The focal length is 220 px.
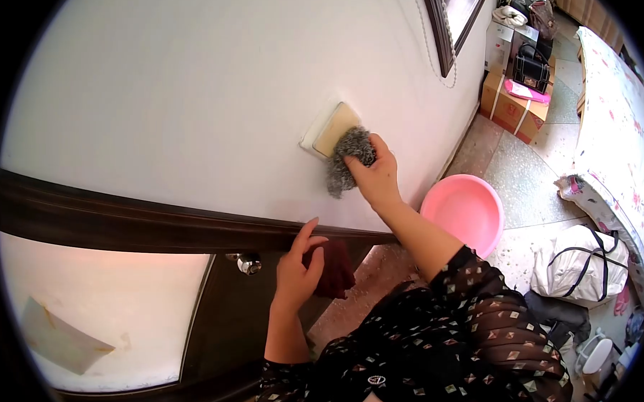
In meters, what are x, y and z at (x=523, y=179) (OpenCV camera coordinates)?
(1.118, -0.130, 0.839)

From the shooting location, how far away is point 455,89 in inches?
22.15

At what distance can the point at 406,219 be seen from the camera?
27.2 cm

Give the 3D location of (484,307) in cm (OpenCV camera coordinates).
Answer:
(18.1, 11.9, 17.4)

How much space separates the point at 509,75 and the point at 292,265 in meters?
1.28

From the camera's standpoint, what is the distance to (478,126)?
100.9cm

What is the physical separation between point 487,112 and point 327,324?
5.596 feet

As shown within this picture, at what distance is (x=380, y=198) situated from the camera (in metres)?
0.28

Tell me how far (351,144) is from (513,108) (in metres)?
1.07

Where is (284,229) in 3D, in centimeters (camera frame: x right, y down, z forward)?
(-5.6, 4.2, 32.3)

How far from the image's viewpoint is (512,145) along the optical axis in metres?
0.89

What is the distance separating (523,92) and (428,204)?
78.6cm

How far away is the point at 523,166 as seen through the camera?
84.0 cm

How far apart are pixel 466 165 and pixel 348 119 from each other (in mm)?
1062

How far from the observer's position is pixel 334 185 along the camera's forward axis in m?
0.32

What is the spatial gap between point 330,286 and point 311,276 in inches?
1.53

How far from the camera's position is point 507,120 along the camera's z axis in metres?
0.83

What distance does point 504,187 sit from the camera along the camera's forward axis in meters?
0.90
